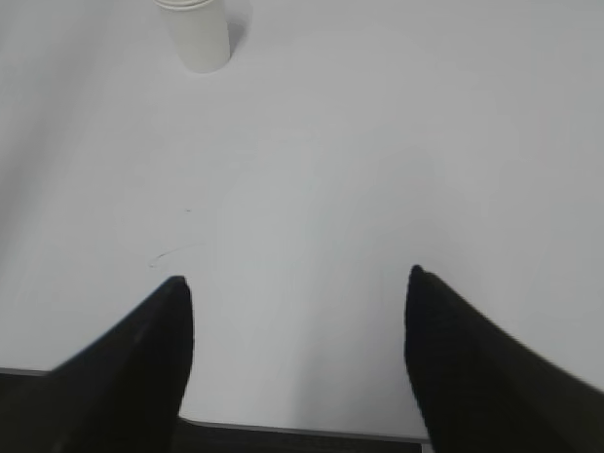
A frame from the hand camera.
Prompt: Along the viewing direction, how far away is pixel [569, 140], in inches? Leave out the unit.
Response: 17.2

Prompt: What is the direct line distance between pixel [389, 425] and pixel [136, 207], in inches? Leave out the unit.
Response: 10.8

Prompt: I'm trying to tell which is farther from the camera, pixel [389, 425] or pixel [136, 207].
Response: pixel [136, 207]

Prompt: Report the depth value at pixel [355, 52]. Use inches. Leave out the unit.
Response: 20.4

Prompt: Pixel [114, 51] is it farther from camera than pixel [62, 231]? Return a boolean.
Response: true

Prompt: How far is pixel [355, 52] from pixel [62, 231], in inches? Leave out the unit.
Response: 13.6

